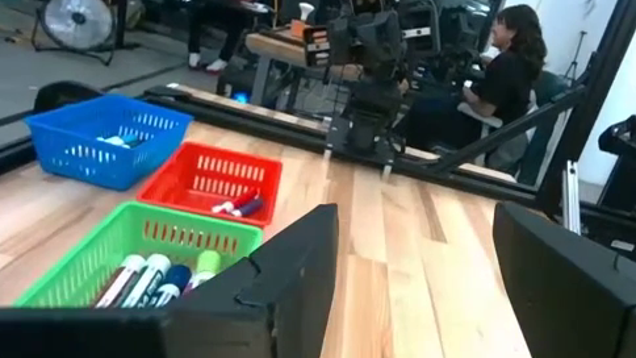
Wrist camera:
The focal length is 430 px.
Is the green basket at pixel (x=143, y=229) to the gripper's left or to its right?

left

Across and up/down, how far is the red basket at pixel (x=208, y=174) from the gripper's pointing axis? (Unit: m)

left by 0.214 metres and down by 0.141 metres

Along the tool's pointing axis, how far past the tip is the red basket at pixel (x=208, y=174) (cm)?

roughly 36.1 centimetres

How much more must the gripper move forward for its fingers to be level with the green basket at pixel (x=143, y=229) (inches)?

roughly 8.1 inches

